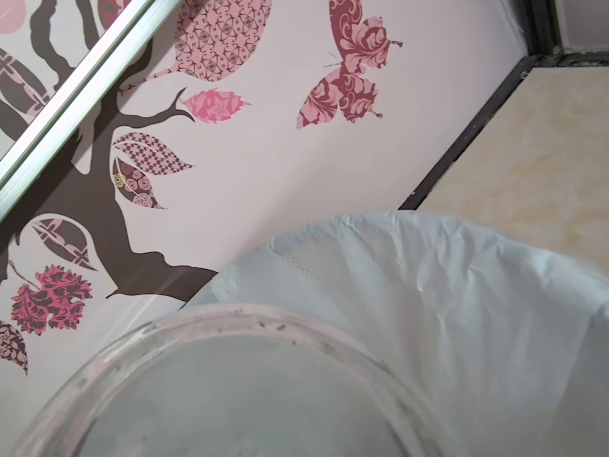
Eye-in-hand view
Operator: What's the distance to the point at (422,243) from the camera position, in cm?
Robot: 17.1
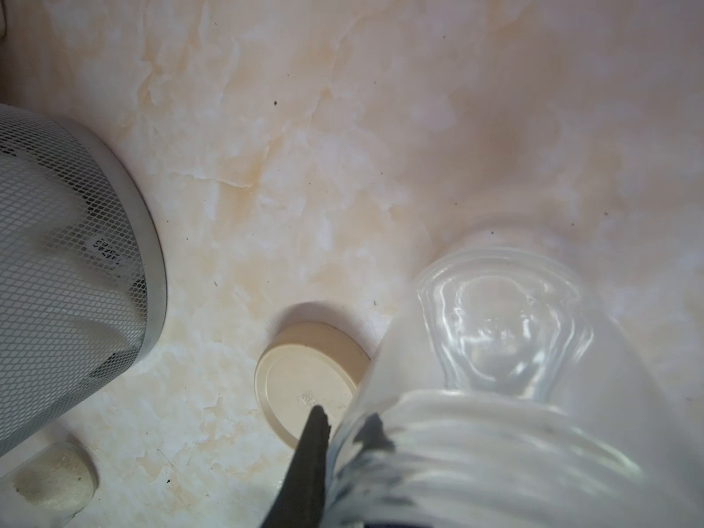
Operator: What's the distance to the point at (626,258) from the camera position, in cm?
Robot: 12.9
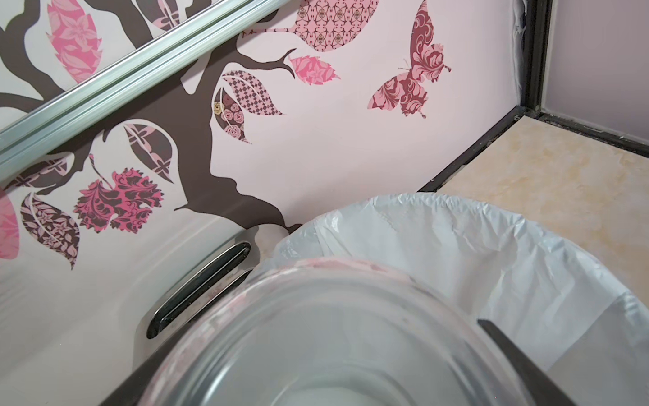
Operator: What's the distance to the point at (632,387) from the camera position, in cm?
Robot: 15.0
